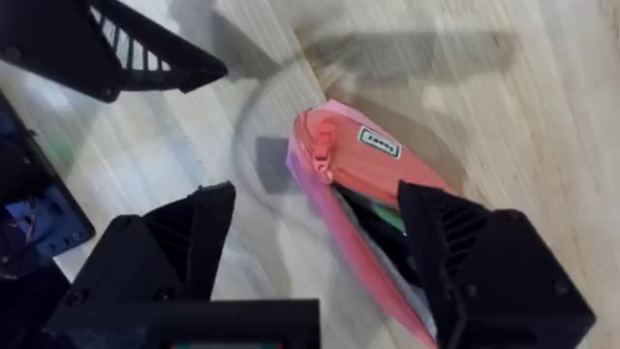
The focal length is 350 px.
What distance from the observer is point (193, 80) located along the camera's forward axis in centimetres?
19.6

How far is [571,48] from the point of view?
11.18 inches

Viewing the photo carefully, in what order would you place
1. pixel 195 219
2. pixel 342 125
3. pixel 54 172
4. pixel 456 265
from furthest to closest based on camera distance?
pixel 54 172 > pixel 342 125 > pixel 195 219 > pixel 456 265

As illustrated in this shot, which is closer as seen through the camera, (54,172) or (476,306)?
(476,306)

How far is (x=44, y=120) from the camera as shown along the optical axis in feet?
1.170

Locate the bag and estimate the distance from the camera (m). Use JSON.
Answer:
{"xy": [338, 170], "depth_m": 0.241}

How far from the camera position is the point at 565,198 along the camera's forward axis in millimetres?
318

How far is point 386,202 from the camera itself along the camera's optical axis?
0.791 feet

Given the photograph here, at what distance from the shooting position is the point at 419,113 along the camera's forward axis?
31.2 cm

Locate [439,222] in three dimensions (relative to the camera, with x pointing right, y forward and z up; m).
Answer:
(0.052, 0.146, -0.022)

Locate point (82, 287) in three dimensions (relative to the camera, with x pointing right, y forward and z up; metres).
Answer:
(-0.073, 0.112, -0.037)

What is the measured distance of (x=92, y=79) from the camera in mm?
162

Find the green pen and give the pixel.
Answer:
(393, 218)

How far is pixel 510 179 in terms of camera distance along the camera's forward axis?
1.048 ft

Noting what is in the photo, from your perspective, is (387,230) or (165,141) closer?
(387,230)

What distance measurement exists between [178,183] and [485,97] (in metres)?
0.299

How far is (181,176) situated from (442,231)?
0.932 feet

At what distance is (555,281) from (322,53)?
0.249 m

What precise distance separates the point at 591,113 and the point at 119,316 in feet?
1.176
